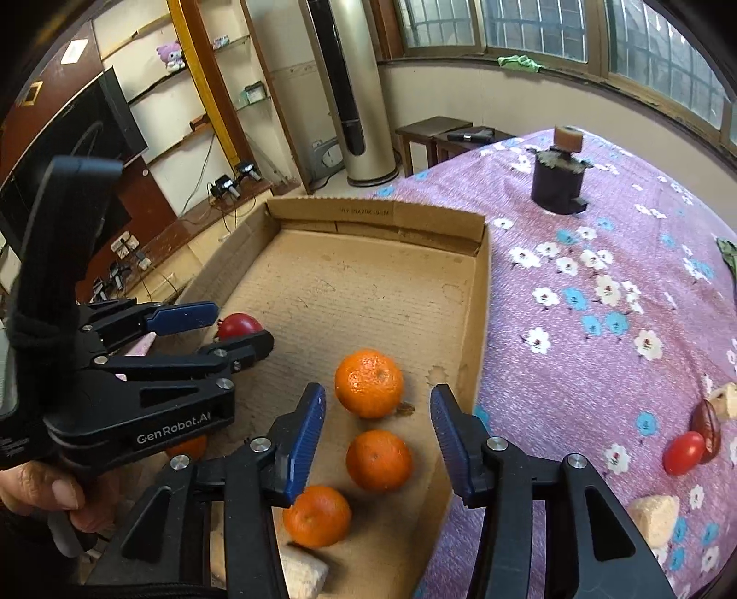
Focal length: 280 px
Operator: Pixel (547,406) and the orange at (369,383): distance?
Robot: 4.3in.
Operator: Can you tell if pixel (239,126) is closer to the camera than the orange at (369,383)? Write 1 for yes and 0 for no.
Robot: 0
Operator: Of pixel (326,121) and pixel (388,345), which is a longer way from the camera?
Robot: Pixel (326,121).
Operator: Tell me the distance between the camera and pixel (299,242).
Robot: 9.8in.
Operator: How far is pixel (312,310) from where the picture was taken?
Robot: 7.9in.
